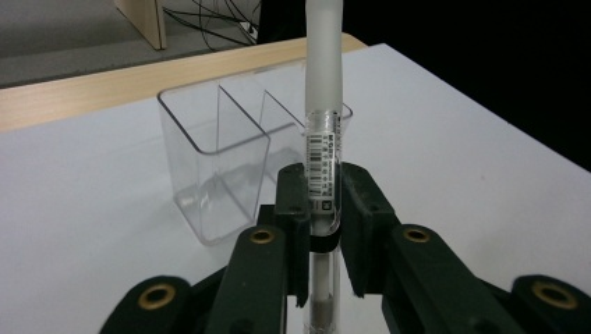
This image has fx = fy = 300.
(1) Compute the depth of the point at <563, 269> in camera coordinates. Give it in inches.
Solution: 11.1 in.
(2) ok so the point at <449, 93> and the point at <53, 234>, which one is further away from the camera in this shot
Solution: The point at <449, 93>.
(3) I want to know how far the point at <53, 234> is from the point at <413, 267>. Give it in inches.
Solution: 9.8 in.
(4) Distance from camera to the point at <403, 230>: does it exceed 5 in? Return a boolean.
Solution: False
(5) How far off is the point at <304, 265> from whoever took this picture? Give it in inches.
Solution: 2.9 in.
